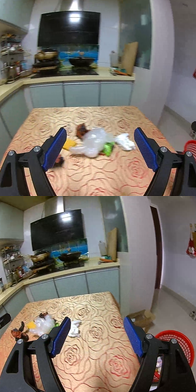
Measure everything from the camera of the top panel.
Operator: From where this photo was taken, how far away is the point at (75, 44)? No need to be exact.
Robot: I'd say 125 cm.
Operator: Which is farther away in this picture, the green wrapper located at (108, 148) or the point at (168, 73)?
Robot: I'd go with the point at (168, 73).
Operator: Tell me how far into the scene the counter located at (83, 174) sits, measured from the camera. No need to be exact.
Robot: Approximately 21 cm.
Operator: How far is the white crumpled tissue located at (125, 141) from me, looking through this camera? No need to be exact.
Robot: 30 cm from the camera.
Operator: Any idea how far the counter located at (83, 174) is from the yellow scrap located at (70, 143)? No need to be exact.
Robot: That's roughly 11 cm.
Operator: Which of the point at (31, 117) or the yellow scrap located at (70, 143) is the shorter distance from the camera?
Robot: The yellow scrap located at (70, 143) is nearer the lens.
